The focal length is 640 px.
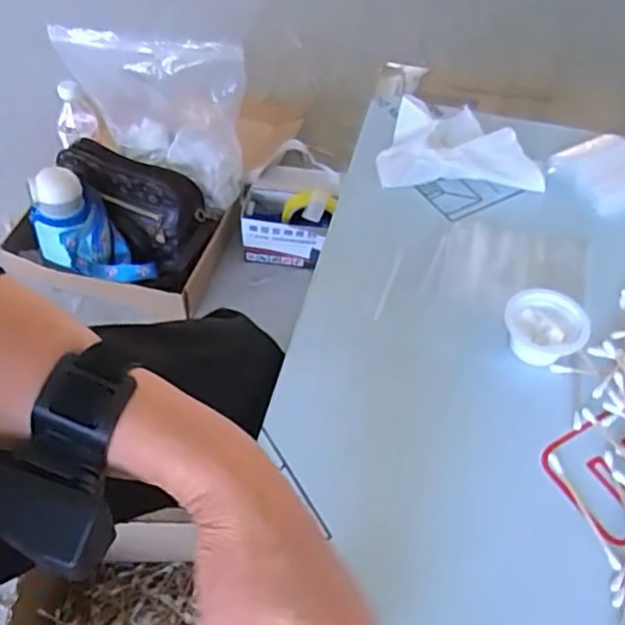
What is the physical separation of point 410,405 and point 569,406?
4.06 inches

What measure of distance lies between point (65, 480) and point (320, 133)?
4.032 feet

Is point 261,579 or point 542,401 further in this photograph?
point 542,401

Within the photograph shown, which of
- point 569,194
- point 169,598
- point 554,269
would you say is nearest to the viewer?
point 554,269

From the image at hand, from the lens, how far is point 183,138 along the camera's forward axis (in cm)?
102.6

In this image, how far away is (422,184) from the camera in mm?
554

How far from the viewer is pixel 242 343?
1.486 ft

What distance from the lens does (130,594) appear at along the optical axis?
737 millimetres

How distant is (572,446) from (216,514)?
0.25 m

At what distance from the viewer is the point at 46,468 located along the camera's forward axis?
0.27 metres

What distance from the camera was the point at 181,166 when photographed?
3.391 feet

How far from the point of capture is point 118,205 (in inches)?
40.13

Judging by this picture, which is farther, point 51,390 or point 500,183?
point 500,183

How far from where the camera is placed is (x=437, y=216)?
53.5 cm

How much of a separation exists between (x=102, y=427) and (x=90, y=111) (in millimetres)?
974

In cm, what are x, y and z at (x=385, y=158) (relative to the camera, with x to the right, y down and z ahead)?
(6.2, -13.1, 54.9)

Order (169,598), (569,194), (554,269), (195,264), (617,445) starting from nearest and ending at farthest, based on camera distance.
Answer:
(617,445)
(554,269)
(569,194)
(169,598)
(195,264)

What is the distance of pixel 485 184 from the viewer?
54.7 centimetres

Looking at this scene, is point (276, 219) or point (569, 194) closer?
point (569, 194)

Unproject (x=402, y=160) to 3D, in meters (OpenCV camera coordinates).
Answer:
(0.078, -0.131, 0.557)

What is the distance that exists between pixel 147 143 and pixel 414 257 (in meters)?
0.69

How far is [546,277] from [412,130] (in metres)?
0.17

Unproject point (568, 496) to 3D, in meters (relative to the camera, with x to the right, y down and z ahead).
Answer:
(0.156, 0.112, 0.392)
